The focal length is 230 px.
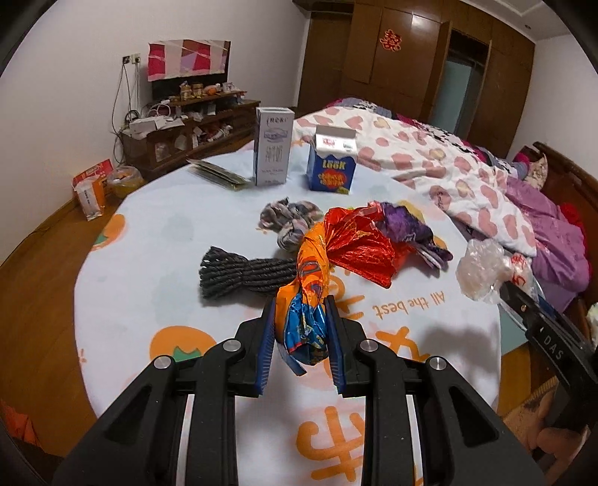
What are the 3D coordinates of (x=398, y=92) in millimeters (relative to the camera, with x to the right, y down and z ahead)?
(1364, -2119, 2450)

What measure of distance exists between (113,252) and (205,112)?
6.635ft

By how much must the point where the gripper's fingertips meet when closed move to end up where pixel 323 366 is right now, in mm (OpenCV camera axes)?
(20, 68, 46)

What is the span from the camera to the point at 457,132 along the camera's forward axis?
2.773 meters

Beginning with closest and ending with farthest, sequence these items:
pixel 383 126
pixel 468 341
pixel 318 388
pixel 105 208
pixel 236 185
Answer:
pixel 318 388
pixel 468 341
pixel 236 185
pixel 383 126
pixel 105 208

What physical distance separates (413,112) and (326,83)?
1606mm

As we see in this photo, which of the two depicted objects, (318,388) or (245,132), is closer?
(318,388)

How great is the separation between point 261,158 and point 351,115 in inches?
40.65

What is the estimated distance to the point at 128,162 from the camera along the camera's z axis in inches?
57.10

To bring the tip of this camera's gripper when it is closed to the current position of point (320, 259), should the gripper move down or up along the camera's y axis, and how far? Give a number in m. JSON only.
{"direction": "up", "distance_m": 0.027}

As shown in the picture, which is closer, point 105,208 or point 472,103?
point 105,208

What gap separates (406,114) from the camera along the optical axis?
2.582 meters

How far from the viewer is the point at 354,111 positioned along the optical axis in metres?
1.148

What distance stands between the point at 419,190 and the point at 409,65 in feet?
9.154

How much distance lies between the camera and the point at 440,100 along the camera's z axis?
9.153 feet

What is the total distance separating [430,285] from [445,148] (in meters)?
1.173

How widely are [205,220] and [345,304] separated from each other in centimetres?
20.7

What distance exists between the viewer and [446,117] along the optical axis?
2905 mm

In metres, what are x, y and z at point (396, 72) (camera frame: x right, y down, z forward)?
(1.327, -2.364, 2.273)

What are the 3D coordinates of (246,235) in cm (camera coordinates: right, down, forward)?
(-6.6, -1.3, 28.2)

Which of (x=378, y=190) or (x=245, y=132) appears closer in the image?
(x=378, y=190)

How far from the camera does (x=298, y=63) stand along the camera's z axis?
10.315 ft

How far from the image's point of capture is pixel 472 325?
0.681 ft

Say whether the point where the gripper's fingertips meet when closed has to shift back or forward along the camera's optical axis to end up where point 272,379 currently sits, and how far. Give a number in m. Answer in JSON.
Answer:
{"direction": "forward", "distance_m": 0.032}

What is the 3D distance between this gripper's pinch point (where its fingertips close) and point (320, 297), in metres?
0.026

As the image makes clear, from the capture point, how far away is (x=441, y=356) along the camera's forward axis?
183 millimetres

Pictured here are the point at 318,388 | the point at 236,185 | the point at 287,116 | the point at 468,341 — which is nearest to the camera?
the point at 318,388
